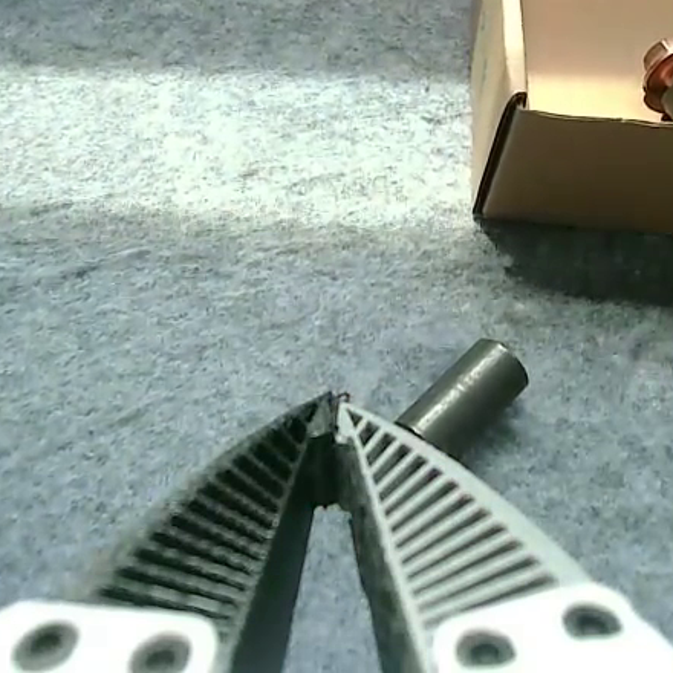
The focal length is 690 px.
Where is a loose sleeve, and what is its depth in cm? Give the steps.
Location: (468, 393)
Endpoints: (443, 375), (490, 421)
Size in the image = sqrt((490 - 443)^2 + (421 - 375)^2) = 66 px
Real size ≈ 1.7 cm
Depth = focal length * real size / size in the image = 690 * 1.7 / 66 = 17.8 cm
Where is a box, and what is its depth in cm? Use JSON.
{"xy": [621, 178], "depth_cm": 19.7}
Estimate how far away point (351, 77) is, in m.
0.249
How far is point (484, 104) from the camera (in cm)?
21.4
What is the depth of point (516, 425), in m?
0.187
